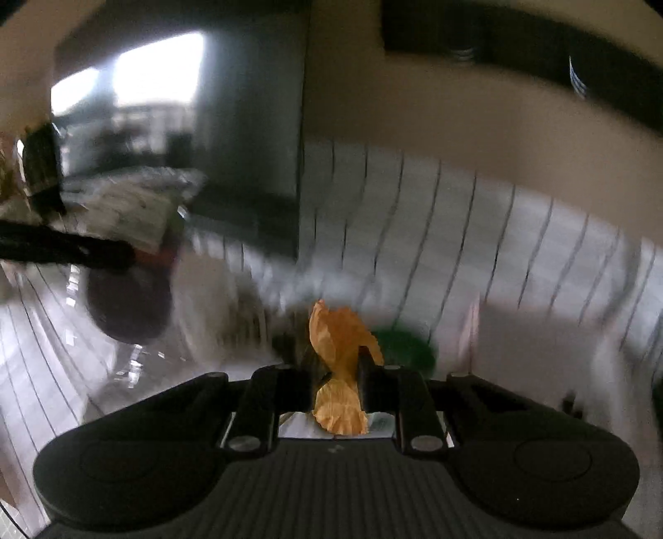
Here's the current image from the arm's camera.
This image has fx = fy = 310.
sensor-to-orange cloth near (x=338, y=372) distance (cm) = 11.8
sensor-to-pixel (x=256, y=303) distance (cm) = 37.7
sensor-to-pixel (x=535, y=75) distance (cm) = 21.6
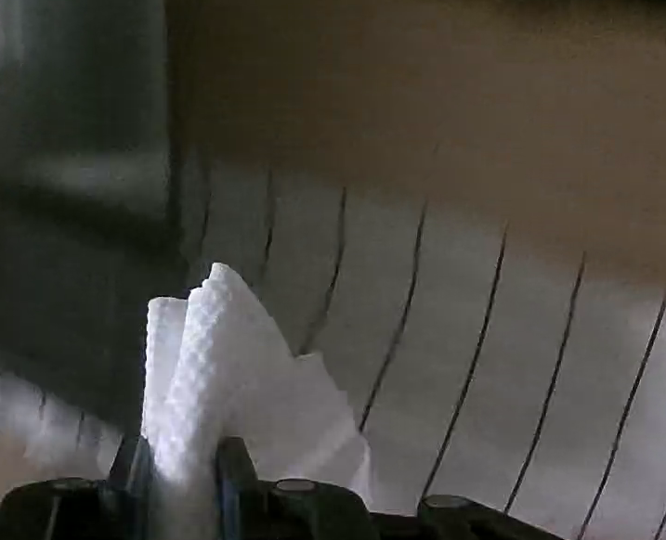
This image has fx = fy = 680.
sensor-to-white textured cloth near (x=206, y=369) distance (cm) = 12.5
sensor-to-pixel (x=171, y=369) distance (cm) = 12.8
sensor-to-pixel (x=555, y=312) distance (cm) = 35.0
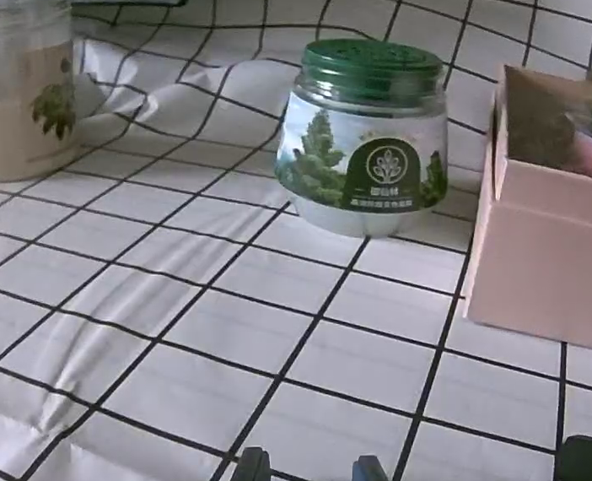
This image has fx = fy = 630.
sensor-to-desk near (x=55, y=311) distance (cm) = 21.9
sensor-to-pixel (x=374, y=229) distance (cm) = 28.0
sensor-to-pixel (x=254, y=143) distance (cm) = 39.0
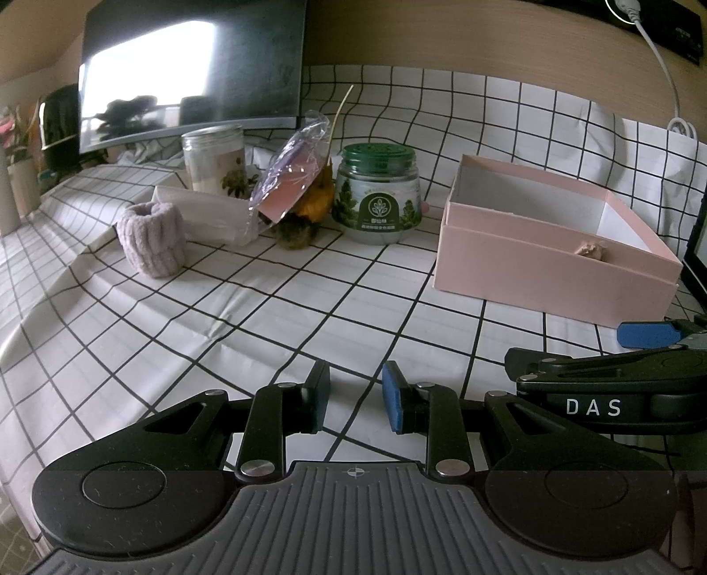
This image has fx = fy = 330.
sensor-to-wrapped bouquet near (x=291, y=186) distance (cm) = 24.7
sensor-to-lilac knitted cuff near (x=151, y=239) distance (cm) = 20.9
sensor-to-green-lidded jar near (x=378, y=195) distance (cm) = 25.7
